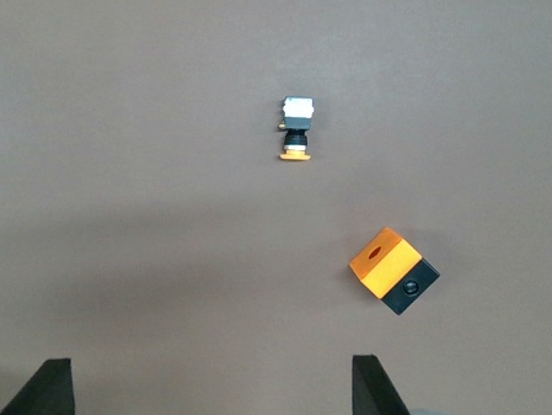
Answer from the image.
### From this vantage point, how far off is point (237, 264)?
It's roughly 64.3 centimetres from the lens.

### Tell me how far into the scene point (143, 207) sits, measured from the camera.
Somewhere near 62.5 centimetres.

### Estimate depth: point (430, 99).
Approximately 61.7 centimetres.

